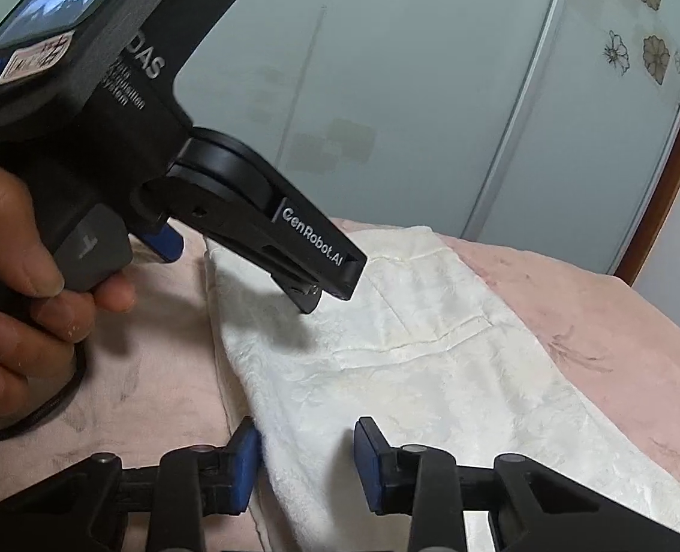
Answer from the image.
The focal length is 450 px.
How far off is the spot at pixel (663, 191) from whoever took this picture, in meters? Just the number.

1.257

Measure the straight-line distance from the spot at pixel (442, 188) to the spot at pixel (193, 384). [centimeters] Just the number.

79.3

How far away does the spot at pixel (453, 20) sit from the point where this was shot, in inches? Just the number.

28.0

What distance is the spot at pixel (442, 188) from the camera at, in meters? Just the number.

0.895

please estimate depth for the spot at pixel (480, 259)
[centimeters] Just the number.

44.4

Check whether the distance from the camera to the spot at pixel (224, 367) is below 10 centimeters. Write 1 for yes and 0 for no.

0

